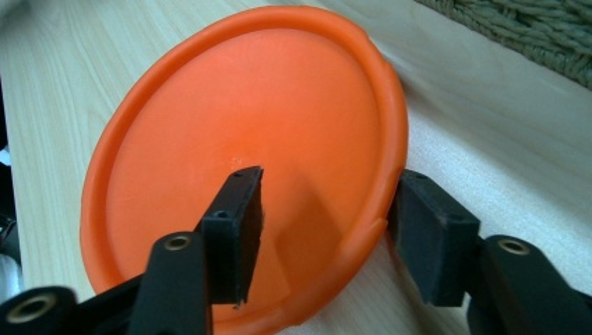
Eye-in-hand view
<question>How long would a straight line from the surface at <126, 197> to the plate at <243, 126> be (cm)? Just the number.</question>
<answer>6.7</answer>
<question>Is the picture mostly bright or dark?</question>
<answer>Bright</answer>
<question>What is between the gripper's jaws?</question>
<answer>The rim of an orange disc</answer>
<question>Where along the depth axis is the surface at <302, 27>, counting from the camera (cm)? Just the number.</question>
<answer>14.0</answer>
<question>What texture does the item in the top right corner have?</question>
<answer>It has a woven, braided texture.</answer>
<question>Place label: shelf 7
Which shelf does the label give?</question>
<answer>Shelf 7</answer>
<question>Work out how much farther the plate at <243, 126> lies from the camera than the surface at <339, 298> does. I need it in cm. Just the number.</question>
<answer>3.7</answer>
